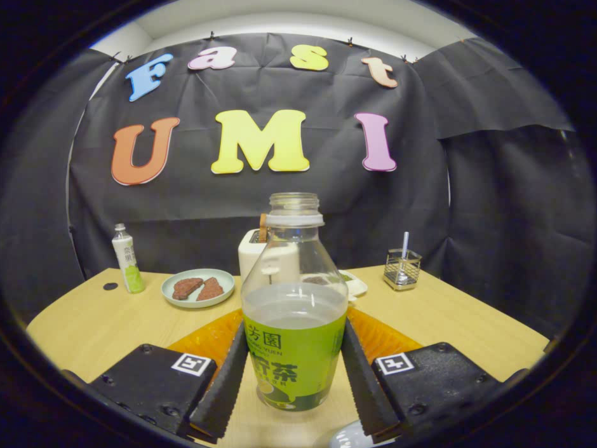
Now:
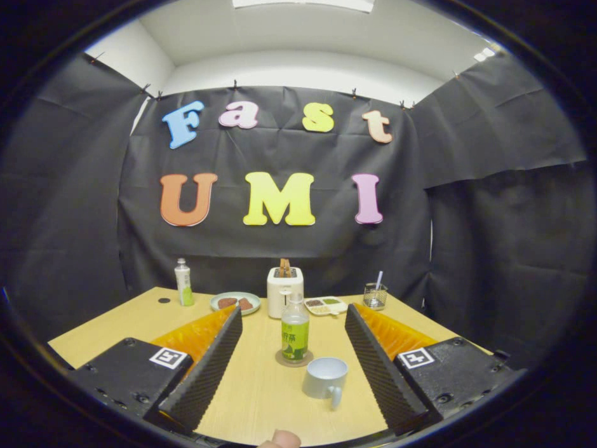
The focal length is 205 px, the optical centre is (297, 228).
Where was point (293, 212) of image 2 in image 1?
[279, 155]
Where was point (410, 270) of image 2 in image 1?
[428, 234]
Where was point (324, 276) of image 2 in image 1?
[325, 239]
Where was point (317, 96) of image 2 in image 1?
[307, 40]
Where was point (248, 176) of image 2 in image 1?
[219, 116]
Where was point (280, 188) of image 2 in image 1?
[261, 126]
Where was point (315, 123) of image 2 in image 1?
[305, 62]
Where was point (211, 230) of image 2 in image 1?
[171, 187]
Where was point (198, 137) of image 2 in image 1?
[162, 85]
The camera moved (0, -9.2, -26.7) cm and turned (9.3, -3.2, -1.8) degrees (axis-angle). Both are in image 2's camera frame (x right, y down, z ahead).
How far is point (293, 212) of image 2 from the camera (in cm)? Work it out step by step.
Match in image 1: (279, 155)
Lens distortion: too large to triangulate
Estimated depth: about 97.6 cm
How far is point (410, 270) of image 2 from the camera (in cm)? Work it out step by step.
Match in image 1: (428, 234)
Lens distortion: too large to triangulate
Estimated depth: about 103.1 cm
